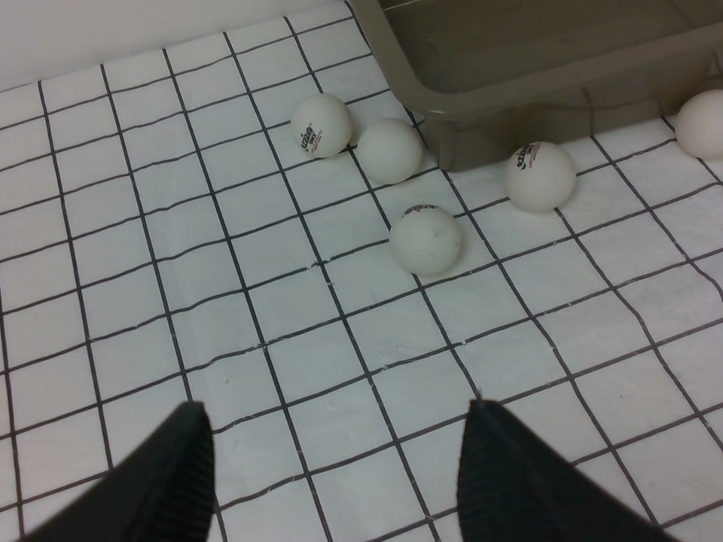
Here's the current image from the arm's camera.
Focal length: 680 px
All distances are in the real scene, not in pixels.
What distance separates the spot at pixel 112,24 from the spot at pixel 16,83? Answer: 8.8 cm
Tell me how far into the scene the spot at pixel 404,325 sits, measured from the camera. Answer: 38.1 cm
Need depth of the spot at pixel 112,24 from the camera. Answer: 49.2 cm
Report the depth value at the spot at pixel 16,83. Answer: 50.4 cm
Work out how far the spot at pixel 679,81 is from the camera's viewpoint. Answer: 40.9 cm
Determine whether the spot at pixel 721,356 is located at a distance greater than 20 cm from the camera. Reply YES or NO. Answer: YES
